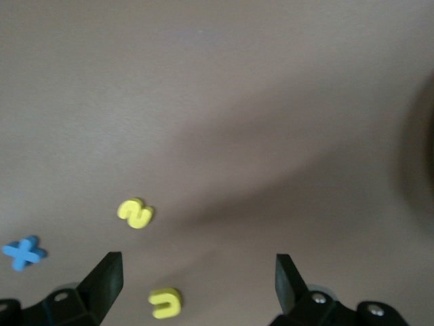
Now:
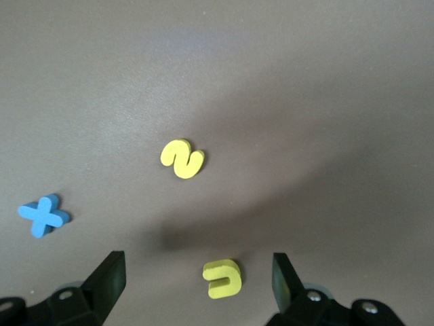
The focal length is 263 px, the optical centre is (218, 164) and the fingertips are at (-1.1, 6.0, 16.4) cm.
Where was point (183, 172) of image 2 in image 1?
[136, 224]
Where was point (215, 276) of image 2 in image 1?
[158, 301]
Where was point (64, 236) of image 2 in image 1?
[41, 269]
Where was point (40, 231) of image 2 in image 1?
[20, 265]
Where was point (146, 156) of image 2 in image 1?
[107, 210]
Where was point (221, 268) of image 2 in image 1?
[163, 295]
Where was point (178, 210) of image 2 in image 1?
[131, 251]
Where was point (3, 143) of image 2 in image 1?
out of view
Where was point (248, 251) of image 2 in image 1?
[188, 280]
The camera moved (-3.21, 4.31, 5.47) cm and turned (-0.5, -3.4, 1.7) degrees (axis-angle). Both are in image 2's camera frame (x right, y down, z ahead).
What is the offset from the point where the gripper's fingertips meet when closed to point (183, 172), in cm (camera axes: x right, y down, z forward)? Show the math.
Match in image 1: (136, 224)
Lens distortion: small
Without the rotation = (136, 224) rotated by (0.5, 3.4, -1.7) degrees = (155, 223)
Disparity in y = 223 − 172 = 51 px
Pixels from centre = 223 − 164 = 59 px
Depth = (focal length × move down − pixels from centre × move ahead) ÷ disparity = (263 × 4.31 − 59 × 5.47) ÷ 51 = (1133.53 − 322.73) ÷ 51 = 810.8 ÷ 51 = 15.9 cm
Right of the camera = (x − centre x) × depth ÷ focal length = (183 − 218) × 15.9 ÷ 263 = -2.1 cm
Down from the camera = (y − centre y) × depth ÷ focal length = (172 − 164) × 15.9 ÷ 263 = 0.5 cm
Offset = (right, down, depth) − fingertips = (-2.1, 0.5, 15.9) − (-1.1, 6.0, 16.4) = (-1.0, -5.5, -0.5) cm
Is that point where the fingertips would close? no
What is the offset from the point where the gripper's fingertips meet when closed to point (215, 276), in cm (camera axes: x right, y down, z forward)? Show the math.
Match in image 1: (158, 301)
Lens distortion: small
Without the rotation = (158, 301) rotated by (0.5, 3.4, -1.7) degrees = (178, 298)
Disparity in x = 178 − 215 = -37 px
Pixels from centre = 178 − 218 = -40 px
Depth = (focal length × move right − pixels from centre × move ahead) ÷ disparity = (263 × (-3.21) − (-40) × 5.47) ÷ (-37) = (-844.23 − (-218.8)) ÷ (-37) = -625.43 ÷ (-37) = 16.9 cm
Right of the camera = (x − centre x) × depth ÷ focal length = (215 − 218) × 16.9 ÷ 263 = -0.2 cm
Down from the camera = (y − centre y) × depth ÷ focal length = (276 − 164) × 16.9 ÷ 263 = 7.2 cm
Offset = (right, down, depth) − fingertips = (-0.2, 7.2, 16.9) − (-1.1, 6.0, 16.4) = (0.9, 1.2, 0.5) cm
Is that point where the fingertips would close? maybe
